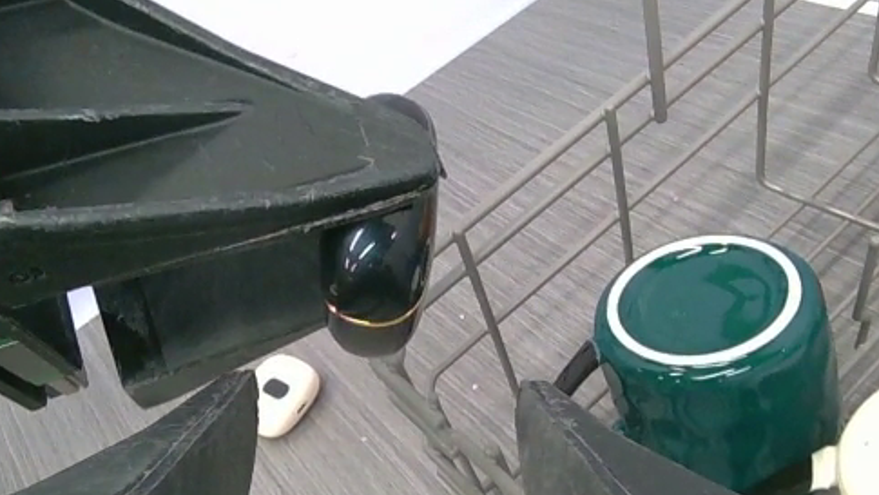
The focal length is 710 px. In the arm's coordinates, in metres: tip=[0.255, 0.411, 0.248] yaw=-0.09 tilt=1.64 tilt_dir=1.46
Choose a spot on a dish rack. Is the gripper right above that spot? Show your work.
Dish rack: pixel (878, 216)
Where the gripper would land: (382, 400)
Error right in the picture ≈ 0.225 m
Error up in the picture ≈ 0.231 m
Picture right, in the arm's axes = (cos(yaw), sin(yaw)) = (cos(-0.09), sin(-0.09)) = (0.996, -0.090)
Picture up, in the arm's axes = (-sin(yaw), cos(yaw)) = (0.090, 0.996)
Move = error right × picture right + error up × picture up = 0.225 × (0.996, -0.090) + 0.231 × (0.090, 0.996) = (0.245, 0.210) m
Goal = tip + move = (0.255, 0.411) + (0.245, 0.210) = (0.500, 0.621) m
Distance to move = √(0.245² + 0.210²) = 0.323 m
Lined up (within 0.02 m)? 0.323 ≥ 0.02, so no
